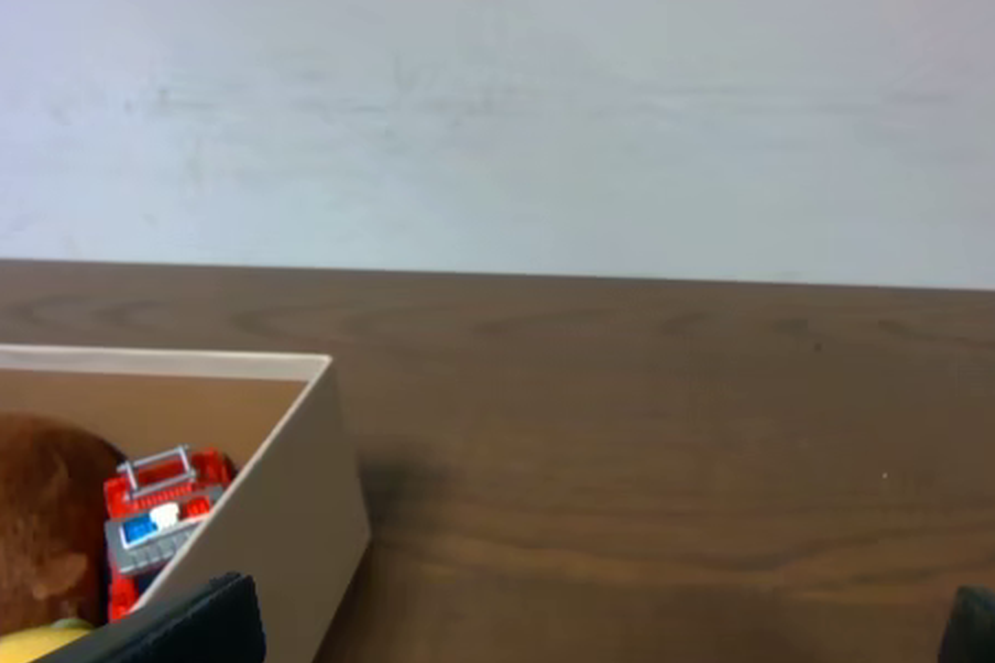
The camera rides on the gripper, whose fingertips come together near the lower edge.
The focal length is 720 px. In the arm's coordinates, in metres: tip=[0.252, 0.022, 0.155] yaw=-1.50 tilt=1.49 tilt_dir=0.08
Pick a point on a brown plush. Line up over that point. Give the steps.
Brown plush: pixel (3, 472)
Where the gripper would land: below the picture
Offset right in the picture ≈ -0.223 m
Offset up in the picture ≈ 0.142 m
Picture right, in the arm's axes = (cos(yaw), sin(yaw)) = (cos(-1.50), sin(-1.50)) = (0.071, -0.997)
Picture up, in the arm's axes = (-sin(yaw), cos(yaw)) = (0.997, 0.071)
Move = offset right * picture right + offset up * picture up = -0.223 * (0.071, -0.997) + 0.142 * (0.997, 0.071) = (0.126, 0.232) m
New position = tip + move = (0.252, 0.022) + (0.126, 0.232) = (0.378, 0.254) m
Length of the move = sqrt(0.126^2 + 0.232^2) = 0.264 m
Lined up to begin with (within 0.02 m)? 0.264 >= 0.02, so no
